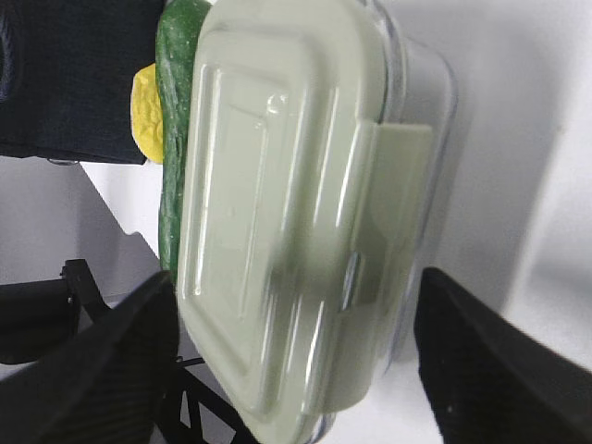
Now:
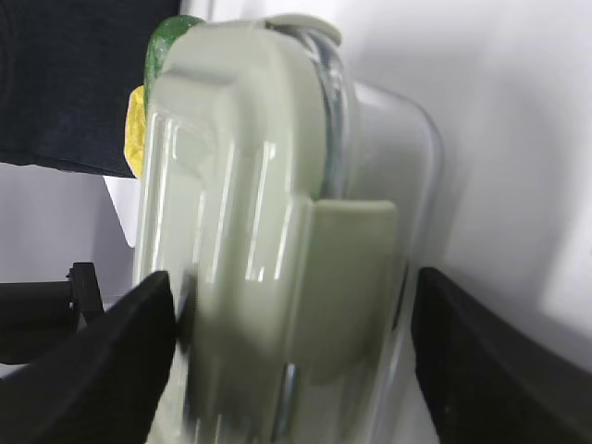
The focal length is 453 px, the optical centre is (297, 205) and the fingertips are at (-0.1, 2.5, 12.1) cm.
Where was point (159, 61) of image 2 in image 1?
[170, 39]
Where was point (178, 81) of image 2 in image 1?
[229, 36]
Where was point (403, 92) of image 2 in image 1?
[425, 42]
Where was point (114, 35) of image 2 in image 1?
[108, 26]
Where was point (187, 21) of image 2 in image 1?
[192, 1]
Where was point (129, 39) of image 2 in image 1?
[122, 29]
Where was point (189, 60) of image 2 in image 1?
[241, 16]
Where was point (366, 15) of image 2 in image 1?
out of view
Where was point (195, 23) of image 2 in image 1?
[200, 2]
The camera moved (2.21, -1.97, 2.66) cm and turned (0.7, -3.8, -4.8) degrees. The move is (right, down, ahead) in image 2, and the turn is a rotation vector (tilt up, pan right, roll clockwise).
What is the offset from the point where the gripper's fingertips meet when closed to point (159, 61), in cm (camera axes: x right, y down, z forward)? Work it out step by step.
Match in image 1: (170, 39)
Lens distortion: small
Without the rotation = (170, 39) rotated by (-0.7, 3.8, 4.8) degrees = (216, 39)
Parallax in x = 216 − 159 = 57 px
Pixels from centre = 216 − 297 = -81 px
Depth = (focal length × move right − pixels from centre × move ahead) / parallax = (453 × 2.21 − (-81) × 2.66) / 57 = (1001.13 − (-215.46)) / 57 = 1216.59 / 57 = 21.3 cm
Right of the camera = (x − centre x) × depth / focal length = (159 − 297) × 21.3 / 453 = -6.5 cm
Down from the camera = (y − centre y) × depth / focal length = (61 − 205) × 21.3 / 453 = -6.8 cm
Offset = (right, down, depth) − fingertips = (-6.5, -6.8, 21.3) − (-0.1, 2.5, 12.1) = (-6.4, -9.3, 9.2) cm
Between the fingers? no
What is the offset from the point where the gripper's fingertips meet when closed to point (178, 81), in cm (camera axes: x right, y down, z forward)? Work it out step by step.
Match in image 1: (229, 36)
Lens distortion: small
Without the rotation = (229, 36) rotated by (-0.7, 3.8, 4.8) degrees = (274, 40)
Parallax in x = 274 − 178 = 96 px
Pixels from centre = 274 − 297 = -23 px
Depth = (focal length × move right − pixels from centre × move ahead) / parallax = (453 × 2.21 − (-23) × 2.66) / 96 = (1001.13 − (-61.18)) / 96 = 1062.31 / 96 = 11.1 cm
Right of the camera = (x − centre x) × depth / focal length = (178 − 297) × 11.1 / 453 = -2.9 cm
Down from the camera = (y − centre y) × depth / focal length = (81 − 205) × 11.1 / 453 = -3.0 cm
Offset = (right, down, depth) − fingertips = (-2.9, -3.0, 11.1) − (-0.1, 2.5, 12.1) = (-2.8, -5.5, -1.0) cm
Between the fingers? no
